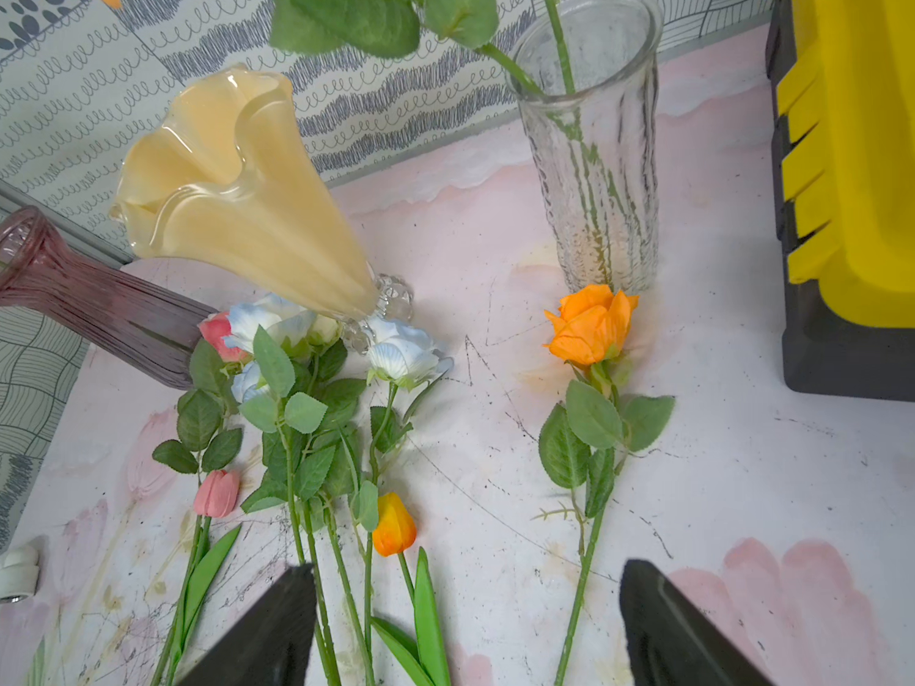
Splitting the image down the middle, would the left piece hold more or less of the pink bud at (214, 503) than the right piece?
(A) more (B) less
A
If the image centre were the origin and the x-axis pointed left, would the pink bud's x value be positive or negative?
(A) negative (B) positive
B
